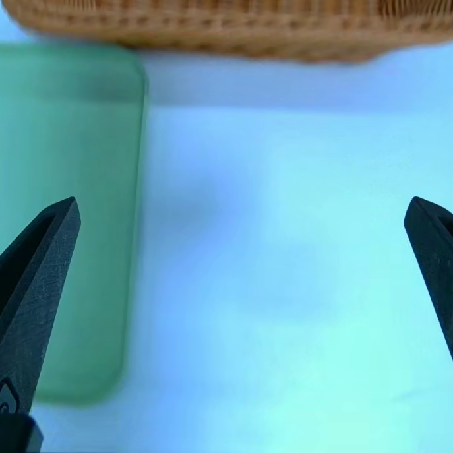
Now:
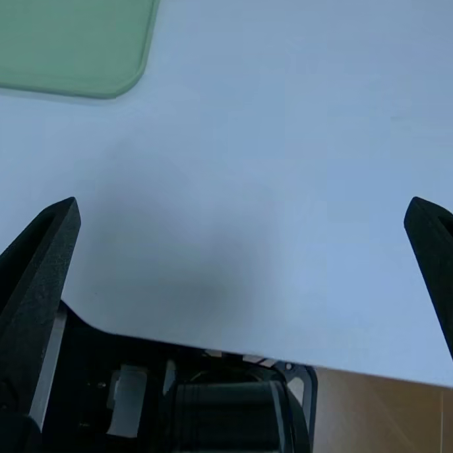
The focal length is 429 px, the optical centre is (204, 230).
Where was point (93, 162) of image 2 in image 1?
out of view
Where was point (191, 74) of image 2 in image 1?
[176, 357]
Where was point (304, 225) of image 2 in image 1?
out of view
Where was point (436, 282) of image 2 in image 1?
on the gripper
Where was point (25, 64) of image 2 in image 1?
out of view
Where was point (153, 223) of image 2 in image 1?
out of view
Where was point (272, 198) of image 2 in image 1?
out of view
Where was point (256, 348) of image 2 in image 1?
out of view
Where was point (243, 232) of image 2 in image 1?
out of view
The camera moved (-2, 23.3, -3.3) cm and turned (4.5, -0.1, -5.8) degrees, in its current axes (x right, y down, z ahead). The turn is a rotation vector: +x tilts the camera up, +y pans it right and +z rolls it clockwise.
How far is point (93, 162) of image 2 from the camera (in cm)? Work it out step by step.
Same point in image 1: out of view, so can't triangulate
Depth by eye ~ 31.6 cm
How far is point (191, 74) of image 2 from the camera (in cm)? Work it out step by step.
Same point in image 1: (176, 357)
Lens distortion: small
Without the rotation = (176, 357) rotated by (-4.5, 0.1, 5.8) degrees = (161, 391)
Disparity in y = 391 - 74 = 317 px
Pixels from centre = 391 - 230 = 161 px
Depth = (focal length * move down - pixels from centre * move ahead) / disparity = (429 * 23.3 - 161 * (-3.3)) / 317 = (9995.7 - (-531.3)) / 317 = 10527 / 317 = 33.2 cm
